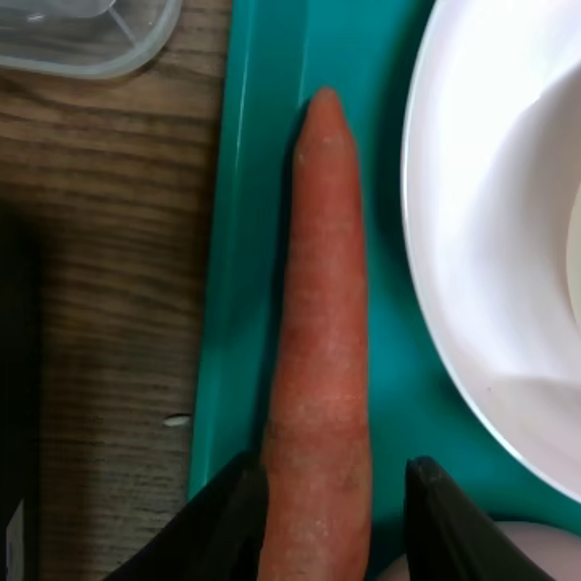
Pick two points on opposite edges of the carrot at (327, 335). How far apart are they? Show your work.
True size ≈ 2.1 cm
Endpoints: (279, 334), (366, 337)
Size in pixels = √((366 - 279)² + (337 - 334)²) = 87 px
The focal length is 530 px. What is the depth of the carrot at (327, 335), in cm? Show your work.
Distance = focal length × true size / size in pixels = 530 × 2.1 / 87 = 12.8 cm
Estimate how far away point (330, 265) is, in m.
0.120
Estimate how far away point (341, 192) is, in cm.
12.0
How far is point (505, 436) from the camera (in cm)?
12.8
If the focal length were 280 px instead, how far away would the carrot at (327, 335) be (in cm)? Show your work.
Distance = focal length × true size / size in pixels = 280 × 2.1 / 87 = 6.8 cm
